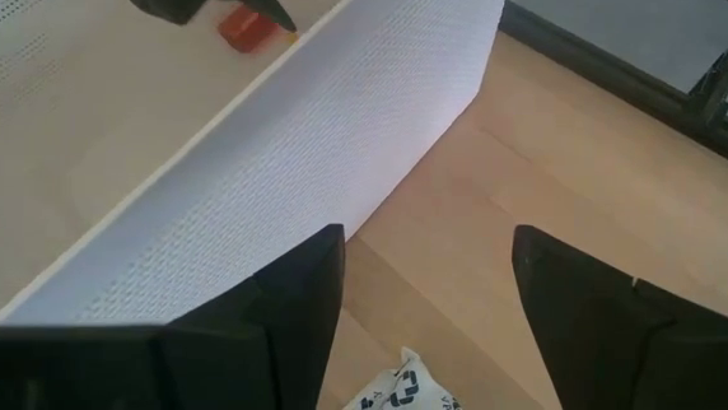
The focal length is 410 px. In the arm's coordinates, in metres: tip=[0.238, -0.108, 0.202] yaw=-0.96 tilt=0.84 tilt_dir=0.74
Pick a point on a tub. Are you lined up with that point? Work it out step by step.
Tub: at (302, 143)
Where the gripper would land if it went straight down: (449, 339)
Offset right in the picture: about -0.057 m
Offset up in the picture: about 0.067 m
Picture right, in the arm's axes = (cos(yaw), sin(yaw)) = (cos(-0.96), sin(-0.96)) = (0.574, -0.819)
Picture up, in the arm's axes = (-sin(yaw), cos(yaw)) = (0.819, 0.574)
Move = offset right * picture right + offset up * picture up = -0.057 * (0.574, -0.819) + 0.067 * (0.819, 0.574) = (0.022, 0.085) m
New position = tip + move = (0.238, -0.108) + (0.022, 0.085) = (0.260, -0.023) m
Distance to move = sqrt(0.022^2 + 0.085^2) = 0.088 m
Lined up (within 0.02 m)? 0.088 >= 0.02, so no
